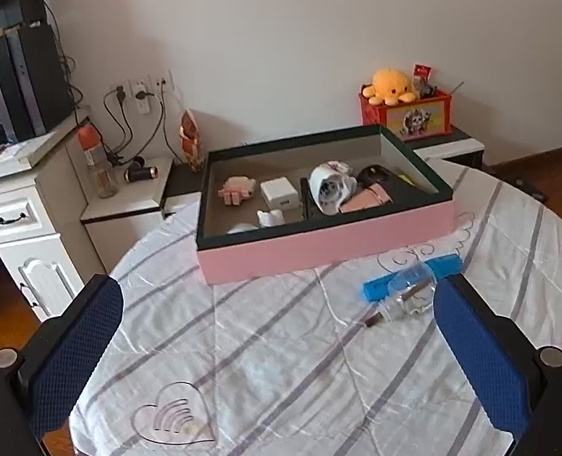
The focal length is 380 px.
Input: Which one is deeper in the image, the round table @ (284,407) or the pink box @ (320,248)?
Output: the pink box
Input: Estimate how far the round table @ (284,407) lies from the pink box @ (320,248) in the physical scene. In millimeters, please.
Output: 173 mm
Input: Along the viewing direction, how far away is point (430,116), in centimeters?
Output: 132.0 cm
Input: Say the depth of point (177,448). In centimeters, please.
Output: 24.0 cm
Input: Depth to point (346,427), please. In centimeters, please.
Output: 24.3 cm
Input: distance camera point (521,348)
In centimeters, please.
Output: 7.3 cm
